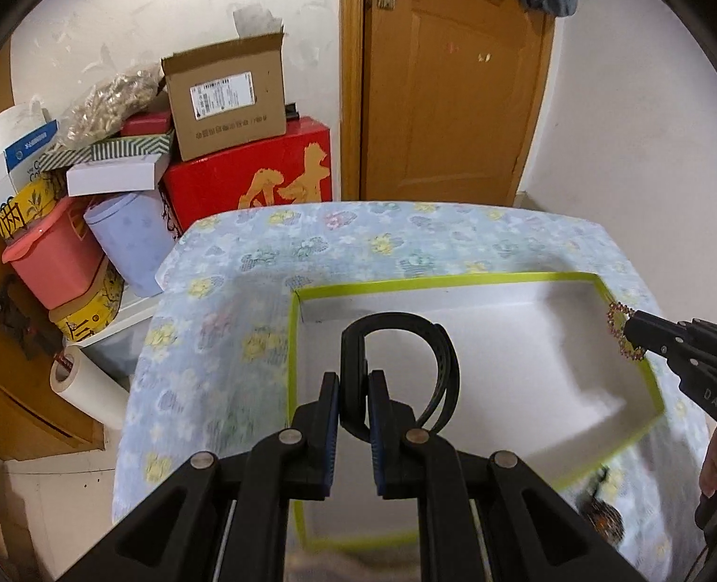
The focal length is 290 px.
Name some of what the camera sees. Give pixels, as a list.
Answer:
- floppy band (403, 358)

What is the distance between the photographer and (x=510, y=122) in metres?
0.93

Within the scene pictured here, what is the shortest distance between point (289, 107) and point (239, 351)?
71.9 cm

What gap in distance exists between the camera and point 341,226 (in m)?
0.29

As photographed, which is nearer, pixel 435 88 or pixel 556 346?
pixel 556 346

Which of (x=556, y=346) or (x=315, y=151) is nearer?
(x=556, y=346)

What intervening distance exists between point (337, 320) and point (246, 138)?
0.54 m

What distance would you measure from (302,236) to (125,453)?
0.807ft

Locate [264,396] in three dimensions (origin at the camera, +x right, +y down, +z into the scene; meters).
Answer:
(-0.059, 0.067, 0.168)

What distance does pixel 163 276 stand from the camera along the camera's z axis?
30.6 cm

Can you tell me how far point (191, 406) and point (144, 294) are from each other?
57.0 cm

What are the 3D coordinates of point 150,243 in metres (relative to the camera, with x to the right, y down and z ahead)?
(-0.440, -0.106, 0.494)

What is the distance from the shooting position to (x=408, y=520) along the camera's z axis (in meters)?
0.12

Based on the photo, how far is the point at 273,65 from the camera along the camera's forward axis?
44.9cm

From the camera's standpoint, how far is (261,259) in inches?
10.01

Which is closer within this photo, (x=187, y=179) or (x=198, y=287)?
(x=198, y=287)

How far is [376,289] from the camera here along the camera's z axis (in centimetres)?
19.7

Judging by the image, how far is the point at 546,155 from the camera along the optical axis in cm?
106.8
